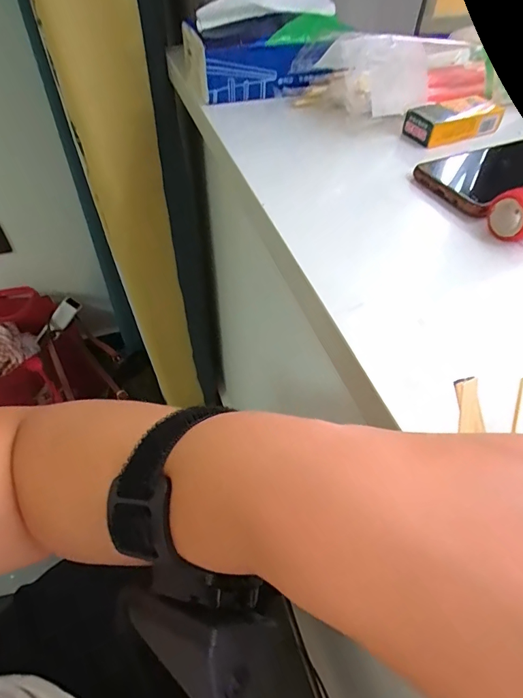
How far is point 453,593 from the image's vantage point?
0.103 meters

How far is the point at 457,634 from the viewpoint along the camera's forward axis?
0.334ft

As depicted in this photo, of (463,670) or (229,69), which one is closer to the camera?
(463,670)

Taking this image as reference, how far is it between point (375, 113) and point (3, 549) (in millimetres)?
449

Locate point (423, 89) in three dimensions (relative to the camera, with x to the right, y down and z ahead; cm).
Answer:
(15.7, -25.1, 41.8)

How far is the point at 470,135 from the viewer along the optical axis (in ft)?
1.392

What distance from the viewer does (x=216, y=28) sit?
16.88 inches

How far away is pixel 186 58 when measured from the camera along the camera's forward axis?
1.608 ft

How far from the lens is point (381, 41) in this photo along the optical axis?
38.3 centimetres

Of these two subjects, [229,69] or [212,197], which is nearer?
[229,69]

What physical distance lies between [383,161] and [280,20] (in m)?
0.180

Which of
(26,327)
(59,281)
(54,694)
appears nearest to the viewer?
(54,694)

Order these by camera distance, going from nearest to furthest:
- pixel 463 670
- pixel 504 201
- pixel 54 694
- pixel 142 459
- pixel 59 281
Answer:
pixel 463 670
pixel 142 459
pixel 504 201
pixel 54 694
pixel 59 281

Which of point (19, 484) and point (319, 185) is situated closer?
point (19, 484)

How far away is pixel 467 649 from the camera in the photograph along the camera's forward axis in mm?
100

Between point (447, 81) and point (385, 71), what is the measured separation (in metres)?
0.127

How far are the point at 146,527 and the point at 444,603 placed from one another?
101 mm

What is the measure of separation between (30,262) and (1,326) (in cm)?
18.2

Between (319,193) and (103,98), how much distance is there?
54.9 centimetres

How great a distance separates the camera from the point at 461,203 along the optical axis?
1.098 feet

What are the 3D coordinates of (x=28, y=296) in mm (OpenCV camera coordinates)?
(-537, -120, 994)

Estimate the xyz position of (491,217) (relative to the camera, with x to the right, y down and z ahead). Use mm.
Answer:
(169, -97, 317)

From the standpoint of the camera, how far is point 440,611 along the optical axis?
104mm
